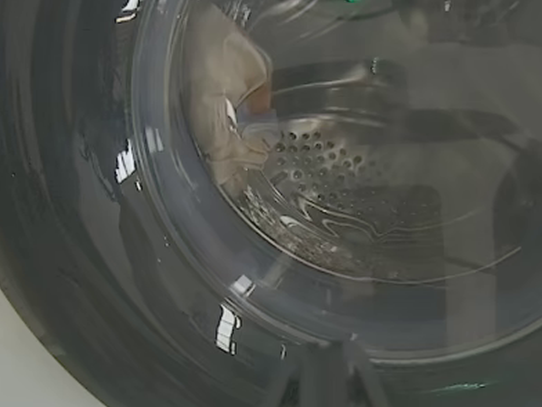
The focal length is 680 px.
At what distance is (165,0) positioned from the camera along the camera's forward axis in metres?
0.36

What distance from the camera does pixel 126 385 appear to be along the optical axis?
1.308 feet

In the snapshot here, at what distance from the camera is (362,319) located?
41.5 centimetres

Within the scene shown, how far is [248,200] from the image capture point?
0.42 m

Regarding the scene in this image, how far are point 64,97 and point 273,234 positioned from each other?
0.15m

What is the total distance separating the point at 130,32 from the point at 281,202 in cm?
13.1

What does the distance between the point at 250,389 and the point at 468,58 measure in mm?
229

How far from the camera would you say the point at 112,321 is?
389 millimetres

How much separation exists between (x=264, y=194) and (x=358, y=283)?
0.08m

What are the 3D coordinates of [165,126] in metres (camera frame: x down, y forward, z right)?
(-0.043, 0.394, -0.060)

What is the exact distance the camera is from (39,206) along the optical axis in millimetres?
371

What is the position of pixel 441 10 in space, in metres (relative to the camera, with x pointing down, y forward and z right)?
(-0.103, 0.356, 0.092)

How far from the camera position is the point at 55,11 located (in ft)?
1.12

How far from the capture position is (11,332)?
46.6 cm

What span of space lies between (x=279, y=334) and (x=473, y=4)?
0.731ft

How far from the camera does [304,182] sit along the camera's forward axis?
409 mm

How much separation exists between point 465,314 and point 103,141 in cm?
23.1

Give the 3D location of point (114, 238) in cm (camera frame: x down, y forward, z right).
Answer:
(2.0, 38.3, -8.7)
